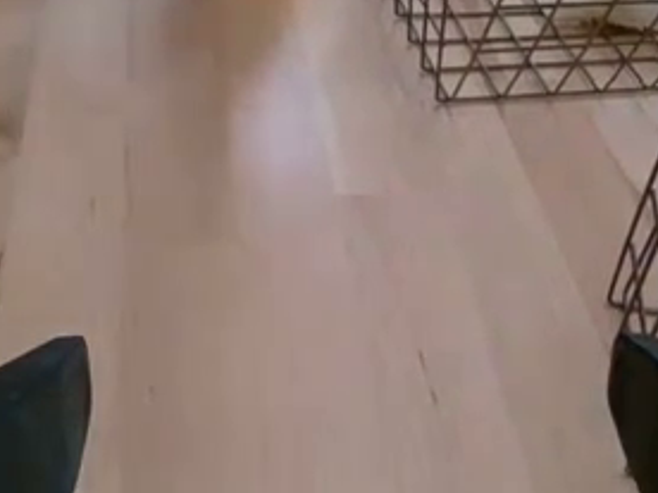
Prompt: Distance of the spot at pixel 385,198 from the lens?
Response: 14 in or so.

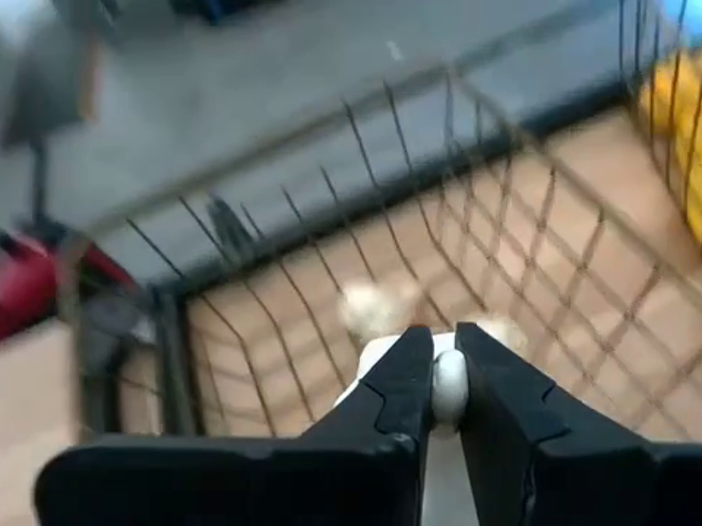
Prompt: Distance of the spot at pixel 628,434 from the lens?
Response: 2 in or so.

